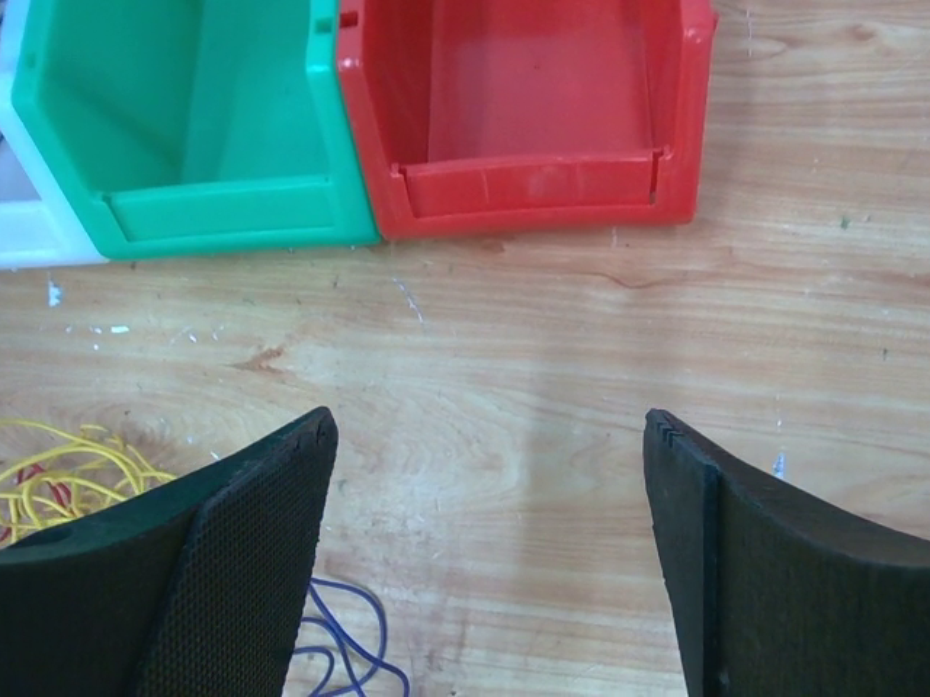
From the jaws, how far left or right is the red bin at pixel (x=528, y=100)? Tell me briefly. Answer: Estimate: 1.1 cm to the right.
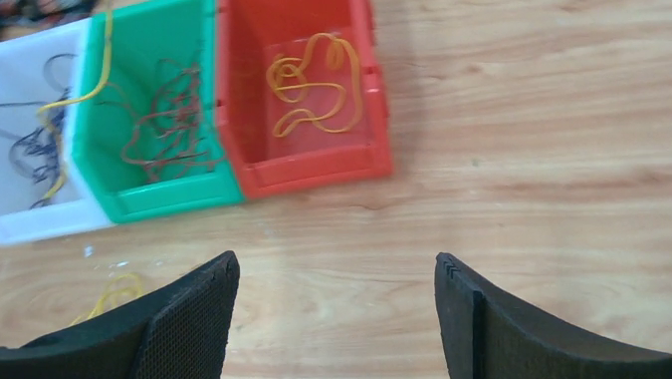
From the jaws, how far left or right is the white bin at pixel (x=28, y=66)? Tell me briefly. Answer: Estimate: 30.8 cm to the left.
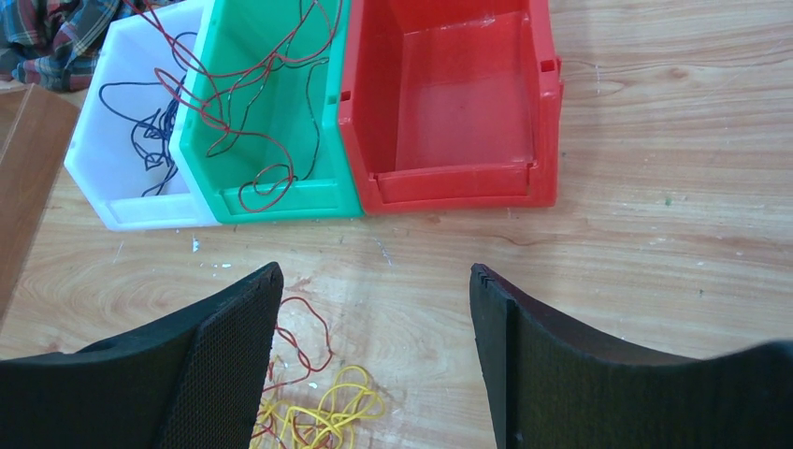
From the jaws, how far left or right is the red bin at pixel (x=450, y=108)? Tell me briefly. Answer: Estimate: 4.9 cm to the right.
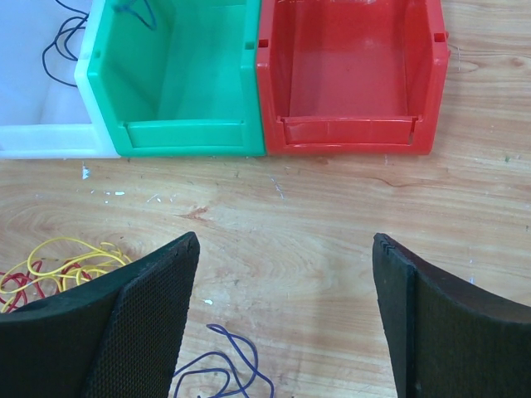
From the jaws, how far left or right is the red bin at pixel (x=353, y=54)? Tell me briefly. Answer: Estimate: 5.3 cm to the right.
